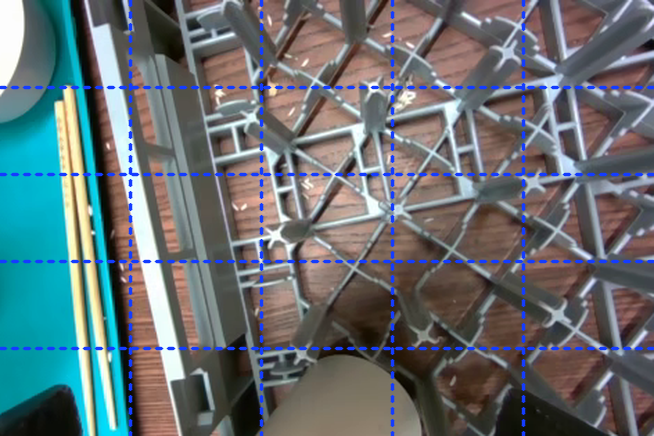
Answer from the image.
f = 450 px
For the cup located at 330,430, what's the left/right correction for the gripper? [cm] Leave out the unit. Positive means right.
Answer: +1.9
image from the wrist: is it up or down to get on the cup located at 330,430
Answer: down
